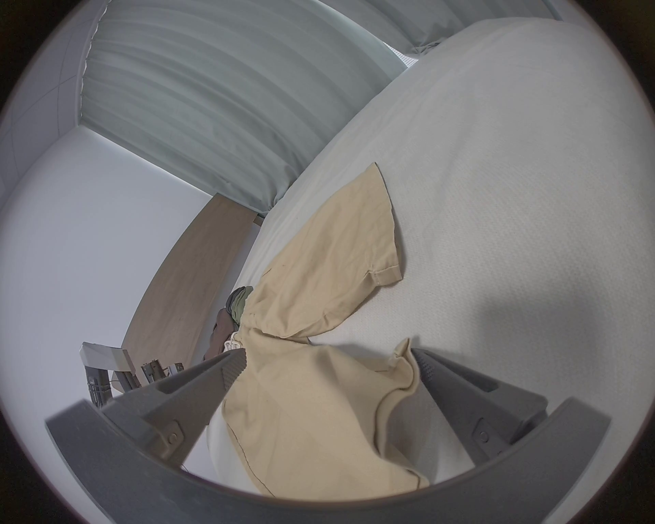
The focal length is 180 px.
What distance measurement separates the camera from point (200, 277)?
3.092 feet

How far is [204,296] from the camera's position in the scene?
2.990 ft

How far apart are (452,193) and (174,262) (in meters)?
1.285

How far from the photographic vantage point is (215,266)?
103.0cm

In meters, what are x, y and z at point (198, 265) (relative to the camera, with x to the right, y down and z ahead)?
(-0.815, 0.017, 0.961)

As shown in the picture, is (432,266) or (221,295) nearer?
(432,266)

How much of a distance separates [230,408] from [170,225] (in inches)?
50.79

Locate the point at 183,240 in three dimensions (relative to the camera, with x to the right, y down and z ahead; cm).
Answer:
(-94.5, -14.5, 95.7)

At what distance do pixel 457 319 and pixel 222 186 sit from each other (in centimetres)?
158.8

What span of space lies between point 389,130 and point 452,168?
0.795ft

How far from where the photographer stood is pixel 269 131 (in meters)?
0.936

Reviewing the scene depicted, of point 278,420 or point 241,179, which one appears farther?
point 241,179

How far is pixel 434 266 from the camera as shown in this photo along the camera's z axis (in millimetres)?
114

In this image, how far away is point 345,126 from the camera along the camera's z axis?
0.808 meters

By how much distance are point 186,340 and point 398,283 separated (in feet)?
3.604

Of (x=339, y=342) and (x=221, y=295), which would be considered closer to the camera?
(x=339, y=342)

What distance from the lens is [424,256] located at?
4.91 inches

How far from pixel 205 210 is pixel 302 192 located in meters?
0.940

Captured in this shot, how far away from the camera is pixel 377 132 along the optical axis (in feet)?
1.123

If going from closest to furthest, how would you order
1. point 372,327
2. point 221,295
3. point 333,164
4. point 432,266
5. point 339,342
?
point 432,266 < point 372,327 < point 339,342 < point 333,164 < point 221,295

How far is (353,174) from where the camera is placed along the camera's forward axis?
326mm

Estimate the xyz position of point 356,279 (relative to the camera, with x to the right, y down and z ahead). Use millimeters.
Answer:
(25, 15, 150)

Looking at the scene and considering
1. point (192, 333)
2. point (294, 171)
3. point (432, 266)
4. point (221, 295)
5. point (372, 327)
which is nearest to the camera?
point (432, 266)
